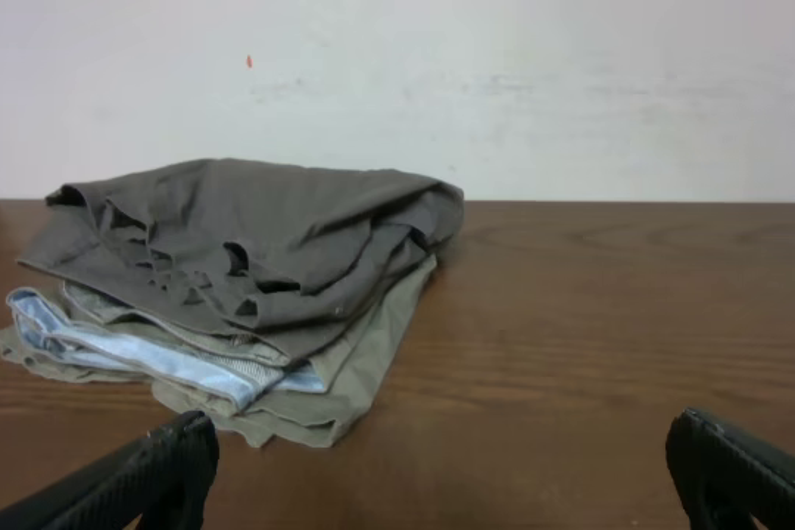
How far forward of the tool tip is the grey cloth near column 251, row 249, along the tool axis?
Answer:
20.4 cm
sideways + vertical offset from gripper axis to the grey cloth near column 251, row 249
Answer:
12.3 cm left, 5.1 cm down
